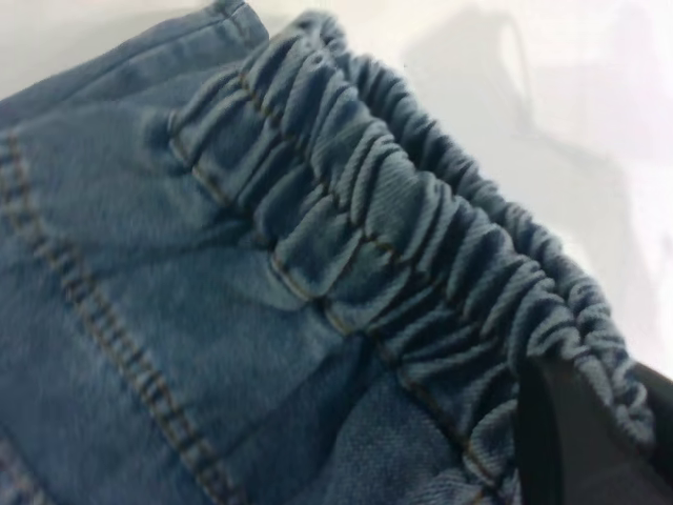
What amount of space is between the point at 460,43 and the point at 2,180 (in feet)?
0.975

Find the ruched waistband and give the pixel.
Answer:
[421, 210]

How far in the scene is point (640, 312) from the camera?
494mm

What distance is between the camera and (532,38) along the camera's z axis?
479 mm

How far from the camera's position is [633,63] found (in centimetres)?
55.3

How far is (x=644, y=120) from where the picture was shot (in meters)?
0.546

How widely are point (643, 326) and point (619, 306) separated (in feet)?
0.097

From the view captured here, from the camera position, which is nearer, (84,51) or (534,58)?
(84,51)

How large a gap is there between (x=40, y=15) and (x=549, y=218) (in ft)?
1.097

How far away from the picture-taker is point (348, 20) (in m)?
0.379

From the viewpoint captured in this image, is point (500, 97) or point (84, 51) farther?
point (500, 97)

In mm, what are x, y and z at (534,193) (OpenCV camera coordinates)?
(133, -47, 449)

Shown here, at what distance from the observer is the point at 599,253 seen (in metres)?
0.479

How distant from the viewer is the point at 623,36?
552 millimetres

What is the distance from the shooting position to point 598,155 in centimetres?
50.0

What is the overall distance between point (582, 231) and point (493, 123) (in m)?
0.107

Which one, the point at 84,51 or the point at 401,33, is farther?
the point at 401,33

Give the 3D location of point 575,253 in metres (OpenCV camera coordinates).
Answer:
(0.166, -0.005, 0.465)
